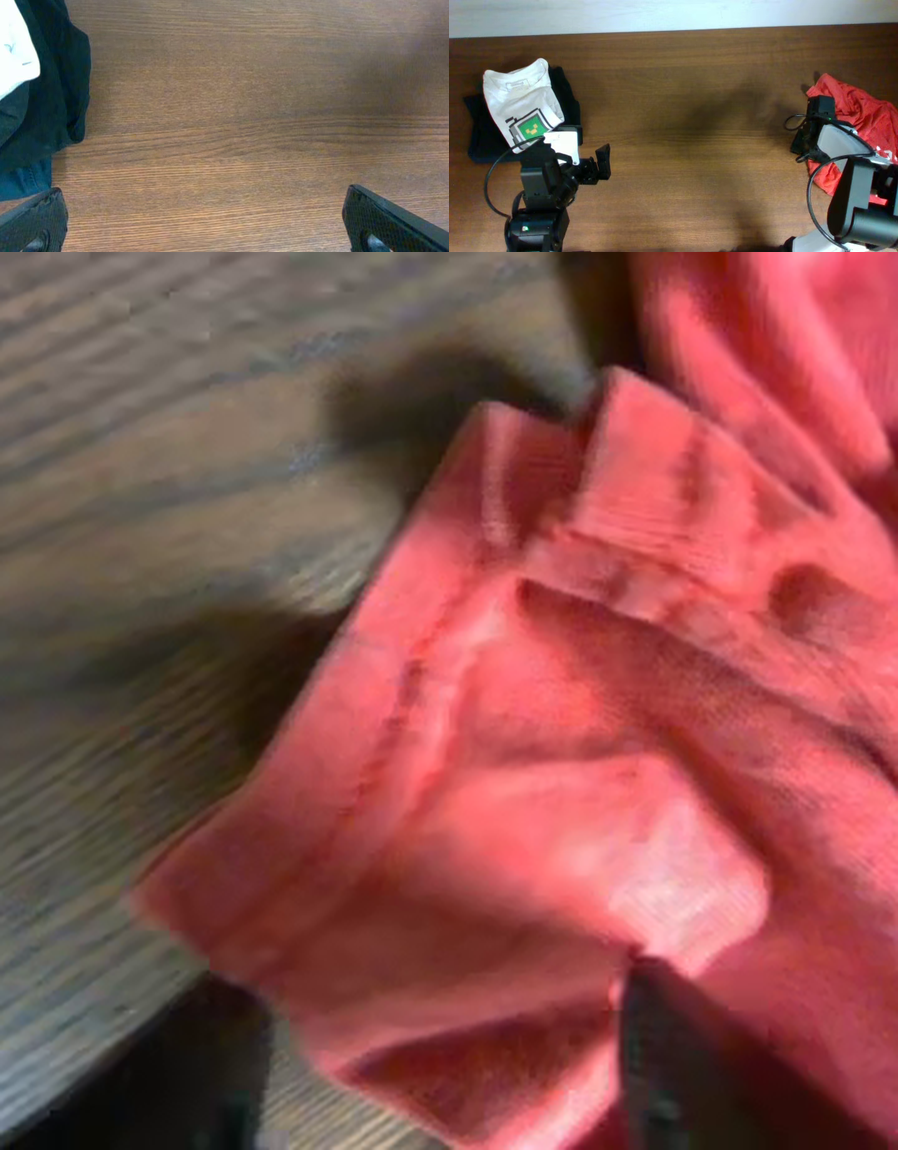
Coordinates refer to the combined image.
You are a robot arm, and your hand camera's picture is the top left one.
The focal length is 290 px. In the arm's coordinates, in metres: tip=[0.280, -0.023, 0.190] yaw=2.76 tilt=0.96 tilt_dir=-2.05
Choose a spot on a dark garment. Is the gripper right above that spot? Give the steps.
Dark garment: pixel (48, 92)
Going straight down, the gripper lands at: (176, 237)
Error right in the picture ≈ -0.128 m
Error up in the picture ≈ 0.118 m
Picture right, in the arm's axes = (cos(yaw), sin(yaw)) = (cos(2.76), sin(2.76)) = (-0.928, 0.372)
Picture up, in the arm's axes = (-sin(yaw), cos(yaw)) = (-0.372, -0.928)
Move = error right × picture right + error up × picture up = -0.128 × (-0.928, 0.372) + 0.118 × (-0.372, -0.928) = (0.075, -0.157) m
Goal = tip + move = (0.280, -0.023) + (0.075, -0.157) = (0.355, -0.180) m
Distance to move = √(0.075² + (-0.157)²) = 0.174 m
Lined up (within 0.02 m)? 0.174 ≥ 0.02, so no
